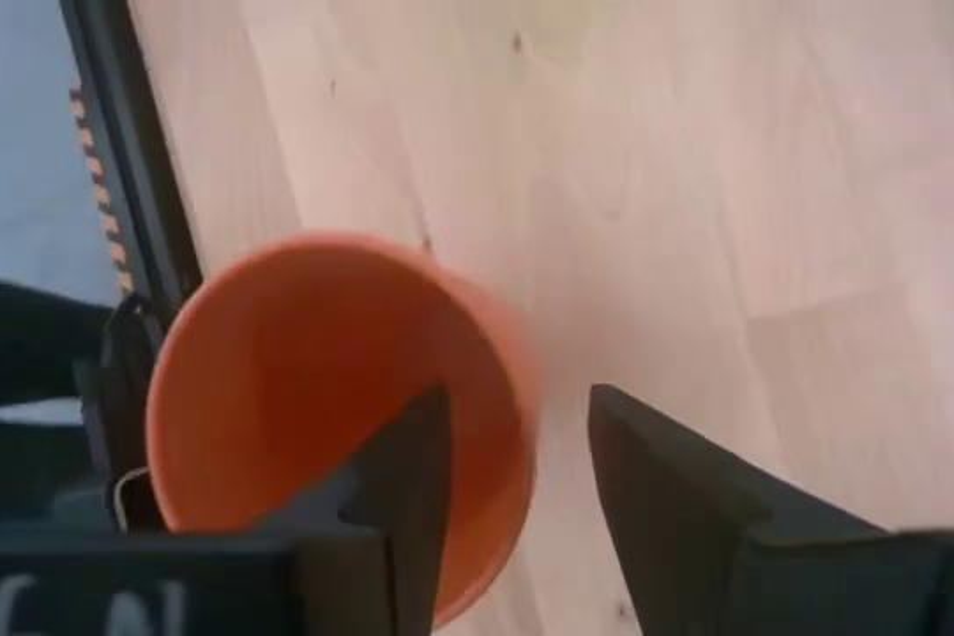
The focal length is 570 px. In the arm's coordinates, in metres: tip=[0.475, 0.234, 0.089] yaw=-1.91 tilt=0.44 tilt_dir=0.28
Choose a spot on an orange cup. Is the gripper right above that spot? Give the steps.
Orange cup: pixel (334, 324)
Going straight down, the gripper lands at: (575, 374)
Error right in the image ~ -0.050 m
Error up in the image ~ 0.017 m
Image right, in the arm's axes = (cos(yaw), sin(yaw)) = (cos(-1.91), sin(-1.91)) = (-0.333, -0.943)
Image up, in the arm's axes = (-sin(yaw), cos(yaw)) = (0.943, -0.333)
Move = error right * image right + error up * image up = -0.050 * (-0.333, -0.943) + 0.017 * (0.943, -0.333) = (0.033, 0.041) m
New position = tip + move = (0.475, 0.234) + (0.033, 0.041) = (0.508, 0.275) m
Distance to move = sqrt(0.033**2 + 0.041**2) = 0.053 m
Lined up (within 0.02 m)? 0.053 >= 0.02, so no
